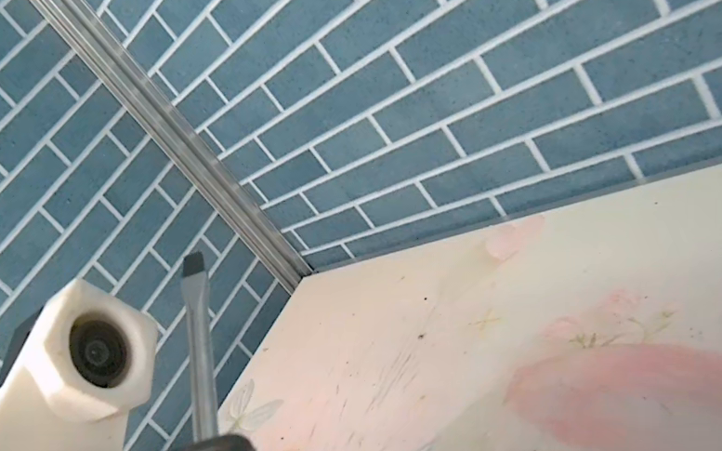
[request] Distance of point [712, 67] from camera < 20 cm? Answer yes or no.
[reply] No
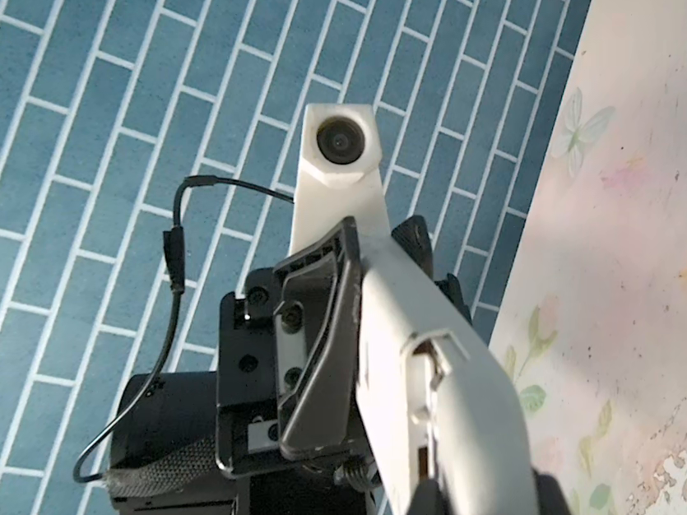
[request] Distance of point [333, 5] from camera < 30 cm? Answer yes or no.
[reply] No
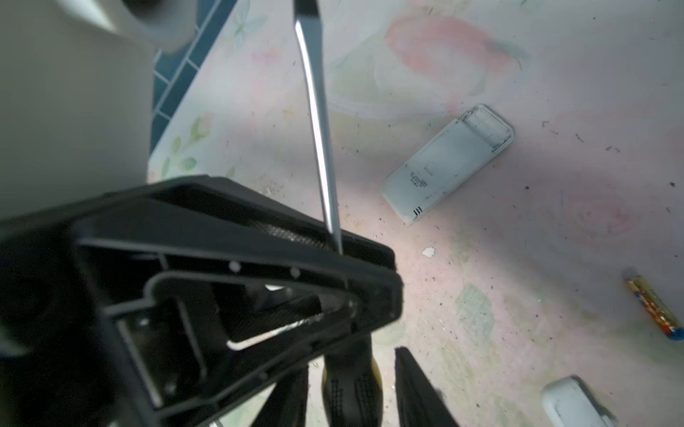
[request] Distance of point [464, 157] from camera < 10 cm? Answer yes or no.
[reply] No
